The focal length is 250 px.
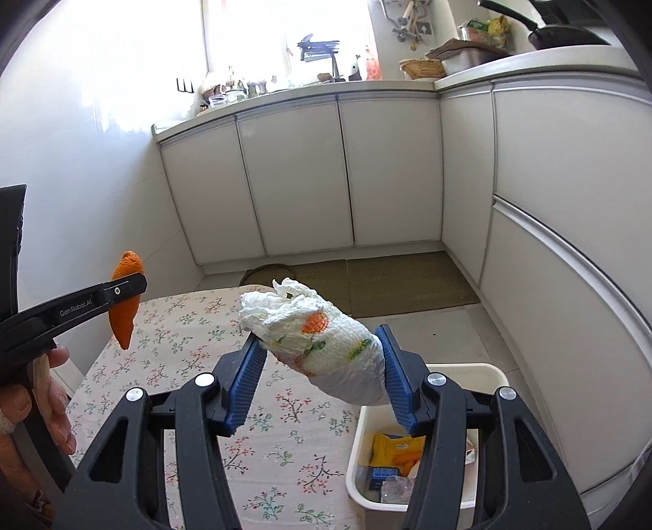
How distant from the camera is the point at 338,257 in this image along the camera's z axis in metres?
1.16

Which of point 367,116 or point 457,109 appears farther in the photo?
point 367,116

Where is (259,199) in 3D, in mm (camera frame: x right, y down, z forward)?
(-255, -294, 1005)

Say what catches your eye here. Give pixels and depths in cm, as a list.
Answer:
- white trash bin [495,377]: 29.2 cm
- crumpled printed paper towel [326,347]: 9.3 cm

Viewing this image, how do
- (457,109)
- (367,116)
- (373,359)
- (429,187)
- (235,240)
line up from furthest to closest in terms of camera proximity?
(235,240) > (429,187) > (367,116) > (457,109) > (373,359)

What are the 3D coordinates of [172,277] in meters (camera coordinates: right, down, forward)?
(-0.668, 0.036, 0.998)

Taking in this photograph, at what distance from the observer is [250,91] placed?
4.093 ft

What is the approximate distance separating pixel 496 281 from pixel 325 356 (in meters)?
0.72

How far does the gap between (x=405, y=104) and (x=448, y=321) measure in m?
0.81

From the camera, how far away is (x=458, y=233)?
2.792ft

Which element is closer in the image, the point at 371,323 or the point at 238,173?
the point at 371,323

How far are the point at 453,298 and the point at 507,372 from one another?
366mm

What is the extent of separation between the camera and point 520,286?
0.48m

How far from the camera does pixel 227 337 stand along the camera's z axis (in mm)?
461

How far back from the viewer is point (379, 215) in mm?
1017

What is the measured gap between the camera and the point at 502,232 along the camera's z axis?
1.787ft

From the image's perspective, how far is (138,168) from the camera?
770 millimetres

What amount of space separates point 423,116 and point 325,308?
1.00 m
